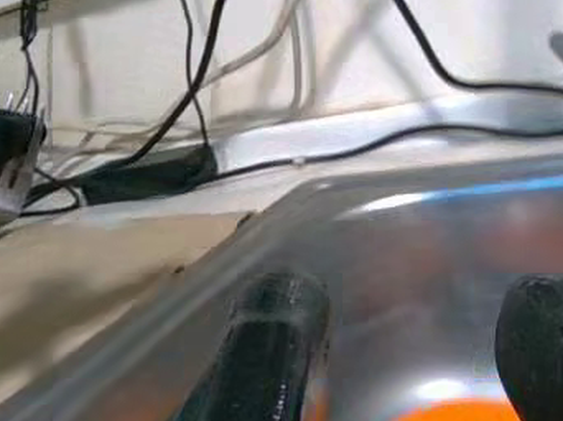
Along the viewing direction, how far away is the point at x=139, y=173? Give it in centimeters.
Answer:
65cm
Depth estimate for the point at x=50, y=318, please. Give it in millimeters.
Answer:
434mm
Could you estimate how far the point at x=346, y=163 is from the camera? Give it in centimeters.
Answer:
57cm
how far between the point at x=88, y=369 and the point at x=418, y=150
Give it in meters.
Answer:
0.31m
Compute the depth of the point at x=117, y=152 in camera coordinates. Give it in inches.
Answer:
29in
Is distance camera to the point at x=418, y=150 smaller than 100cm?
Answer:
yes
